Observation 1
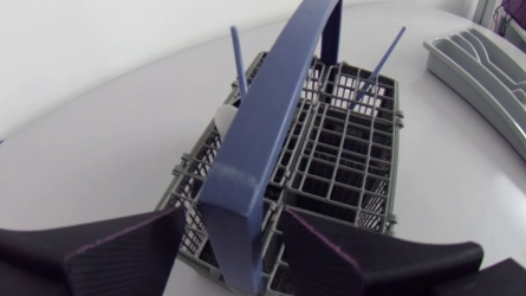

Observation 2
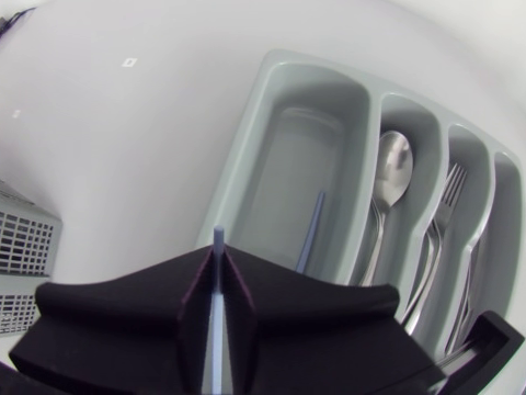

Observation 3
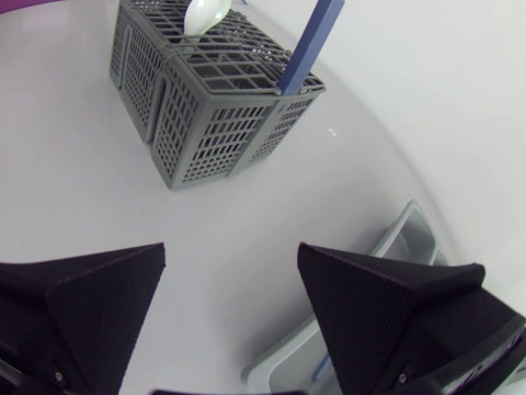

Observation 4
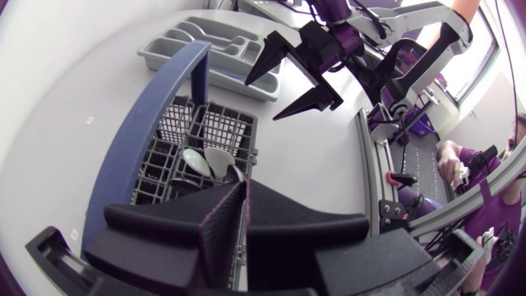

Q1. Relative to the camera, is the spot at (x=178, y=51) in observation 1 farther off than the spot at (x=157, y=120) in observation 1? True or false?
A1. true

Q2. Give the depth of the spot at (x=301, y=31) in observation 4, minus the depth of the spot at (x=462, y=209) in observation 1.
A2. -5.9 centimetres

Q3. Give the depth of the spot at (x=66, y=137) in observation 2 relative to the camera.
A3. 21.9 centimetres

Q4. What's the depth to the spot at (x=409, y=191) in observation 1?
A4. 29.4 centimetres

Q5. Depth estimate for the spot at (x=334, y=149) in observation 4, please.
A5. 39.7 centimetres

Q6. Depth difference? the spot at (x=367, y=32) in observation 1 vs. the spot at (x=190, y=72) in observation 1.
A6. 7.7 centimetres

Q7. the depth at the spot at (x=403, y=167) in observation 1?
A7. 31.5 centimetres

